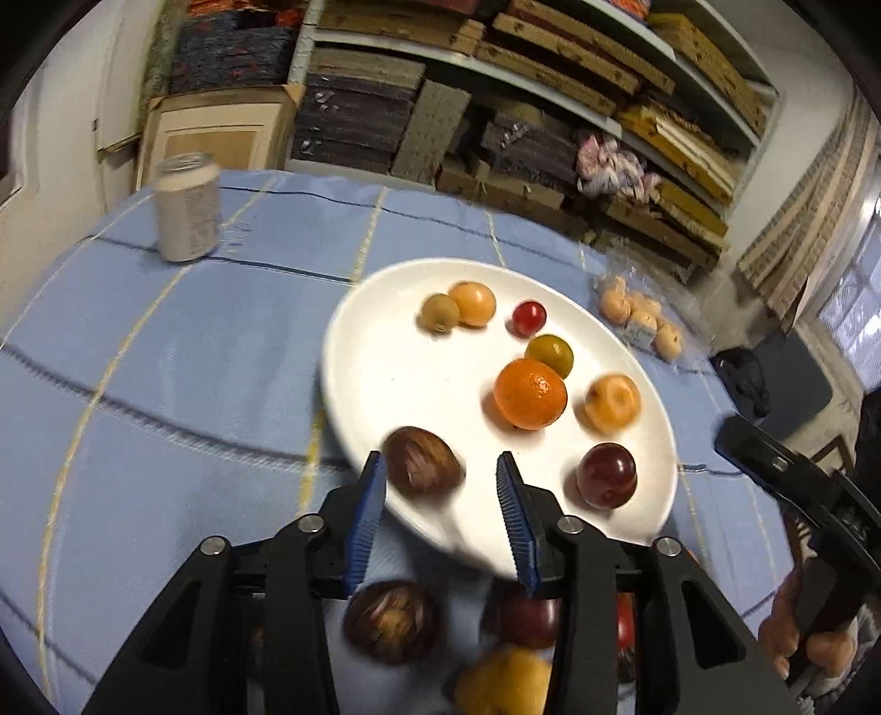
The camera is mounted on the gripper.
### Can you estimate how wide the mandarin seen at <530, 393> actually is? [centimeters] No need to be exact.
roughly 5 centimeters

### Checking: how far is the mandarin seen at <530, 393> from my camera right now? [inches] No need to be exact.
roughly 8 inches

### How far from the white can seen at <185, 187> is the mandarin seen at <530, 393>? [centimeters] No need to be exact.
roughly 30 centimeters

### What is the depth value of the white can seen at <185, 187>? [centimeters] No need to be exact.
roughly 18 centimeters

